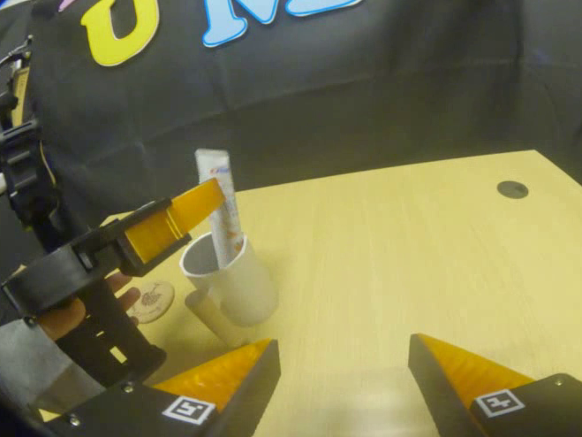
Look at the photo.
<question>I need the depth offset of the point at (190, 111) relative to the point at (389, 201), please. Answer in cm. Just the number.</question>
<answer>16.9</answer>
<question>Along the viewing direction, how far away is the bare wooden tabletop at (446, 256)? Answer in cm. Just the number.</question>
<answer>29.7</answer>
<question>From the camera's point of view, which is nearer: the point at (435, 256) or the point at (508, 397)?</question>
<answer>point at (508, 397)</answer>
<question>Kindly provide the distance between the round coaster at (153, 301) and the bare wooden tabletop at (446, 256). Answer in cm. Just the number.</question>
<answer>41.5</answer>
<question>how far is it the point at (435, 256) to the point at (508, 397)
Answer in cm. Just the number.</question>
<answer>27.1</answer>
